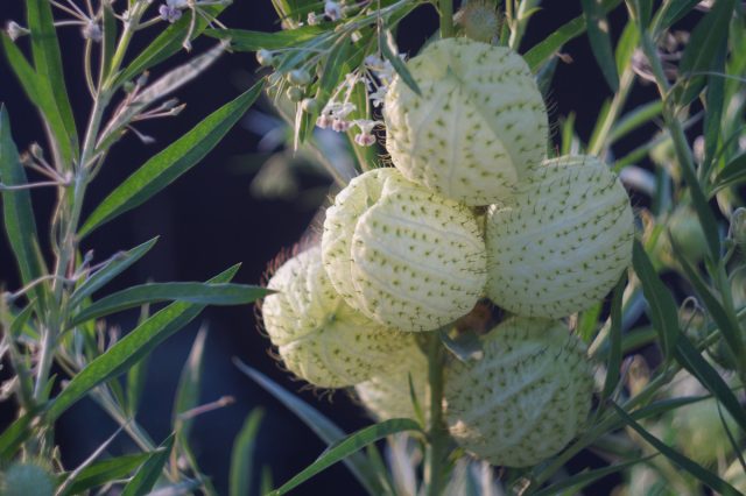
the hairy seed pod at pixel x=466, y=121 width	59 millimetres.
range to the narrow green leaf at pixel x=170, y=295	521 millimetres.
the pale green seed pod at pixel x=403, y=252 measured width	65 millimetres.
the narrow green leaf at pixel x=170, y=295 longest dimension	70 millimetres.
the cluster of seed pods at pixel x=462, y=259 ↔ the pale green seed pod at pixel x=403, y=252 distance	22 millimetres.
